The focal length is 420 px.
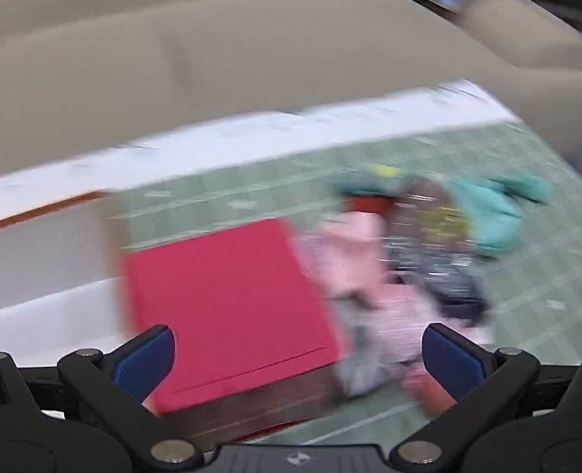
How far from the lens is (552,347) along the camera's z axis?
0.360 meters

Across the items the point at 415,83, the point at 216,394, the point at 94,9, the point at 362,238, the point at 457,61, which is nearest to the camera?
the point at 216,394

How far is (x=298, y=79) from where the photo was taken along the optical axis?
0.680 m

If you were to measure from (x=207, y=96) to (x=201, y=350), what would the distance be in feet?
1.672

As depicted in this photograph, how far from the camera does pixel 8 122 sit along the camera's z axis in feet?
1.973

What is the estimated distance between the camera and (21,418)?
6.2 centimetres

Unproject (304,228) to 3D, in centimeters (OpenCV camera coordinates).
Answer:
(1.4, -0.8, 45.4)

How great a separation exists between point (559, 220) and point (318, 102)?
401 millimetres

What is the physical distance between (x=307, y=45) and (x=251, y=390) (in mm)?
710

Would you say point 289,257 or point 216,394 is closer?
point 216,394

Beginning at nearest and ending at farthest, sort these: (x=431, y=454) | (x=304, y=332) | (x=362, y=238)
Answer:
1. (x=431, y=454)
2. (x=304, y=332)
3. (x=362, y=238)

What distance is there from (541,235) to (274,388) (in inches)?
15.74

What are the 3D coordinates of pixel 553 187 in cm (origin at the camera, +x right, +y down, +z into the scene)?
(37.7, -6.9, 51.8)

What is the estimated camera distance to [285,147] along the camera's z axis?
0.547 m

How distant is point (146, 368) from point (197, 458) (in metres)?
0.059

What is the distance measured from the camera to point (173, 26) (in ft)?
2.713

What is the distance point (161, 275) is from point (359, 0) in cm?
96.6

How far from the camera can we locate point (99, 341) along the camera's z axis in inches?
13.80

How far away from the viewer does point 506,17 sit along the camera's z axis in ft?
2.869

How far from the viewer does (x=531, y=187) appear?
486 millimetres

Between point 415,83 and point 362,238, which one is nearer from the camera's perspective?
point 362,238

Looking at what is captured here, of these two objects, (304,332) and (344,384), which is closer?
(304,332)

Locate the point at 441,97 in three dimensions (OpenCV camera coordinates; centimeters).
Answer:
(25.7, -23.6, 66.0)
